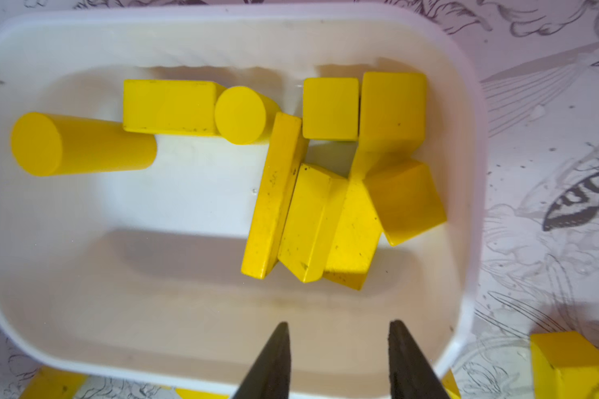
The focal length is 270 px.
Operator question: is the yellow block @ (x=288, y=147) on the right of the gripper? Write 1 for yes and 0 for no.
Answer: 0
How far forward is the yellow block @ (x=288, y=147), measured from the fingertips along where the gripper points?
Answer: About 8.1 cm.
In the end effector's frame, what's the up/down move from the current aim to the yellow cube @ (x=331, y=95)?
Answer: Up 6.3 cm.
Along the gripper's pointing direction, would the yellow cube @ (x=331, y=95) lie beyond a 10 cm advance? Write 1 for yes and 0 for no.
Answer: 0
Estimate the left/right move needed to align the gripper with the yellow cube @ (x=331, y=95).
Answer: Left 0.5 cm.
